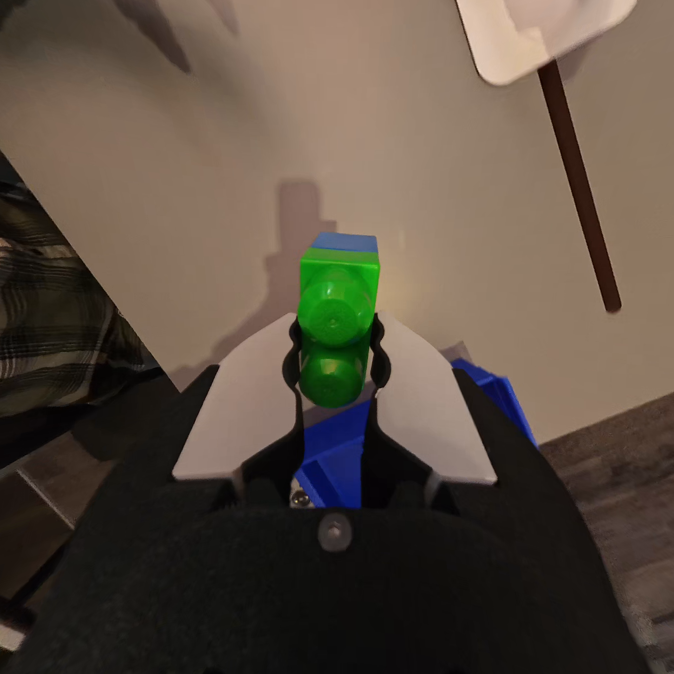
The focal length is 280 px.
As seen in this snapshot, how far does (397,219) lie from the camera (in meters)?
0.35

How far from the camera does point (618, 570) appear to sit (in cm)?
146.5

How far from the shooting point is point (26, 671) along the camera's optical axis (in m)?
0.04

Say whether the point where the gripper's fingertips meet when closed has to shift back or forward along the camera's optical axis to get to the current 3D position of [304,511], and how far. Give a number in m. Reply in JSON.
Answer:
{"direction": "back", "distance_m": 0.092}

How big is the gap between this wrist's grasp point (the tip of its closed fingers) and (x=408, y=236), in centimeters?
25.7

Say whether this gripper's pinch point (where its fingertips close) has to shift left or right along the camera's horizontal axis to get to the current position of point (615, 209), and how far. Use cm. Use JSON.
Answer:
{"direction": "right", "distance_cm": 33.6}

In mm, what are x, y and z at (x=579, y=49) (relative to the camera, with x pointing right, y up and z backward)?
(257, 305, -301)

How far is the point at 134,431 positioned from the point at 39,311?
0.23m

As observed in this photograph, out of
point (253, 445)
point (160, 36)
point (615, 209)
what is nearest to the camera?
point (253, 445)

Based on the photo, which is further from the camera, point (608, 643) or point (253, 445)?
point (253, 445)

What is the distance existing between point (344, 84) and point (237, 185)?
16.4cm

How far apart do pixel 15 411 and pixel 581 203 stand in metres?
0.86

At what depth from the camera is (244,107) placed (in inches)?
12.62

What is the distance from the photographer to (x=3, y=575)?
1.57 metres

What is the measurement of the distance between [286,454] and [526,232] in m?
0.41

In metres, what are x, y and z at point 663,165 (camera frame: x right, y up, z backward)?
(0.378, 0.199, -0.328)

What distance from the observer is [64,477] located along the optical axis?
138.6cm

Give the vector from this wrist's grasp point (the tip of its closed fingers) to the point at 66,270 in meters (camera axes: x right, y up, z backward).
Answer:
(-0.402, 0.090, -0.277)

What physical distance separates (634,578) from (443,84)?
2.40 metres

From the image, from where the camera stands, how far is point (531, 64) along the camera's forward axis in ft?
0.99

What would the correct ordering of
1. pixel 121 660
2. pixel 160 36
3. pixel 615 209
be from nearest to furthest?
pixel 121 660 → pixel 160 36 → pixel 615 209

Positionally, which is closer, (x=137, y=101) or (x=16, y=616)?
(x=137, y=101)

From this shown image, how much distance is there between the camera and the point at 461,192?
1.116ft

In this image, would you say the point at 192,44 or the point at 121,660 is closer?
the point at 121,660

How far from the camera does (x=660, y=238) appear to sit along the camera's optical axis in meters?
0.35

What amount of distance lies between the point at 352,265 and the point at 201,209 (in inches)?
12.77

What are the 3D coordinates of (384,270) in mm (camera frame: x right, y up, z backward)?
(62, 86, -367)
